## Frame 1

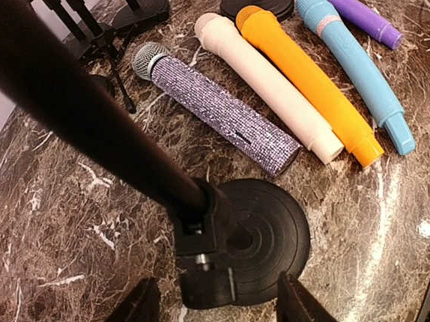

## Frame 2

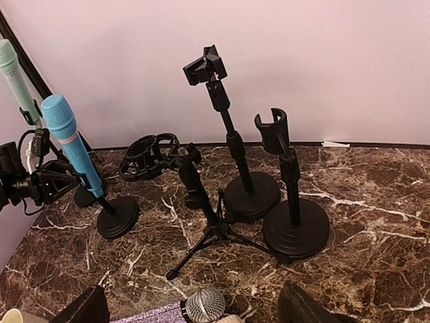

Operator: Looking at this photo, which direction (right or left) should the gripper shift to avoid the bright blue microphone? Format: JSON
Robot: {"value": "right"}
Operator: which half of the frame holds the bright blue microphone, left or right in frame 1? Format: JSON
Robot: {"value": "right"}
